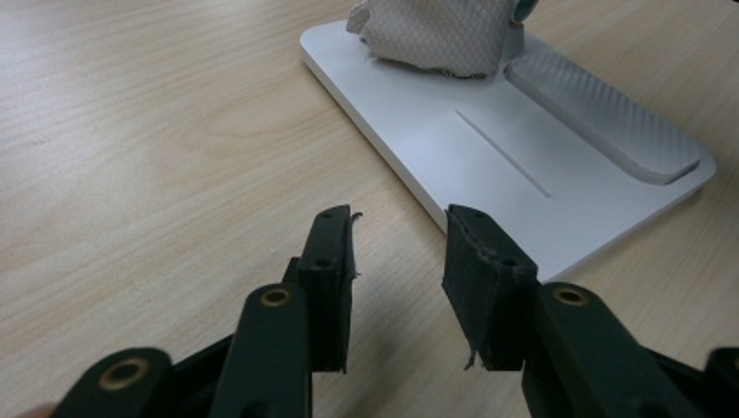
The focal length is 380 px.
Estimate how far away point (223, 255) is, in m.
0.13
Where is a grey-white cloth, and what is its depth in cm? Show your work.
Pixel: (441, 35)
Endpoints: (363, 38), (502, 38)
Span in the image = 502 - 363 = 139 px
Actual span ≈ 6.3 cm
Depth = focal length * actual span / span in the image = 380 * 6.3 / 139 = 17.2 cm
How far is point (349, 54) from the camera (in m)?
0.19
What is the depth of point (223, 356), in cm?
6.4
